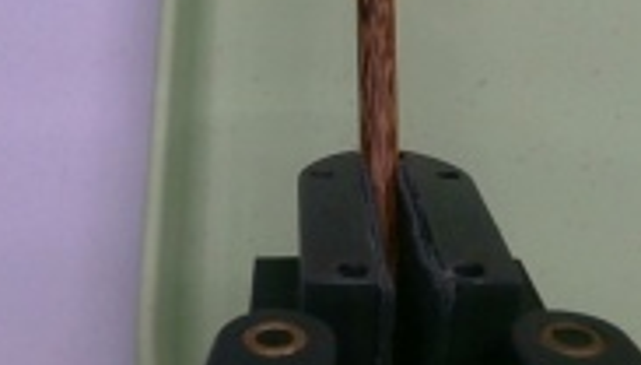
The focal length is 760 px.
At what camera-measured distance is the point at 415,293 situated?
0.275ft

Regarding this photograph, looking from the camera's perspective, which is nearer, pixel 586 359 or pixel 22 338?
pixel 586 359

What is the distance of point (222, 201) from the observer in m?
0.139

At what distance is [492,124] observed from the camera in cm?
14.8

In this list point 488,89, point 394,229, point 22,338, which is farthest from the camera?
point 488,89

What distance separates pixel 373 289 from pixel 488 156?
7.7 centimetres

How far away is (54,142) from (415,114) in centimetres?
6.9

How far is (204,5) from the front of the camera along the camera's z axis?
0.152 metres

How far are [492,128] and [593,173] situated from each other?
0.021 metres

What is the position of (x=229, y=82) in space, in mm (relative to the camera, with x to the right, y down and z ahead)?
(-18, -19, 147)

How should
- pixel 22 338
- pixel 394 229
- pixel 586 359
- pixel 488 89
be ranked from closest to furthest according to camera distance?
1. pixel 586 359
2. pixel 394 229
3. pixel 22 338
4. pixel 488 89

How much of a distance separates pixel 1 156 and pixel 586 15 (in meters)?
0.119

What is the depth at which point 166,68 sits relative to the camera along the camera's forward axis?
139 millimetres

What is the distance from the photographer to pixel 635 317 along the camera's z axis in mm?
138

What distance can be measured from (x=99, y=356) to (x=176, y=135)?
0.042m

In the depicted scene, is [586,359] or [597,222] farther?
[597,222]

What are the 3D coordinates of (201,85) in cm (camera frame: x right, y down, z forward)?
(-2.3, -1.9, 14.6)

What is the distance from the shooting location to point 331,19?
153 mm

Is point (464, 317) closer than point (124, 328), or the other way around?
point (464, 317)

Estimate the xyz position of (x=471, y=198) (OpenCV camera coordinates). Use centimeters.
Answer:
(1.8, 0.2, 9.0)

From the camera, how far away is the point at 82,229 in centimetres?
13.6

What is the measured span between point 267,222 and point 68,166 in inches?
1.52

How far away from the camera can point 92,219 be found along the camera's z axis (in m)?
0.136
